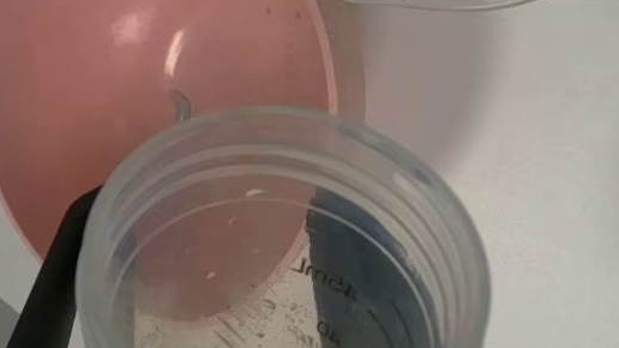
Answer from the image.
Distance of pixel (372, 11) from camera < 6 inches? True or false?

false

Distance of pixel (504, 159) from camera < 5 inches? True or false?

false

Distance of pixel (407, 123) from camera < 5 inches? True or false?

false

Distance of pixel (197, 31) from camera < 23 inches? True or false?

true

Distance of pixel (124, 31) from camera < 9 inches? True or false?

false

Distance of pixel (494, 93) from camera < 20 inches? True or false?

true

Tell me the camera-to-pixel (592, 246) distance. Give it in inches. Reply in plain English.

10.7 inches.

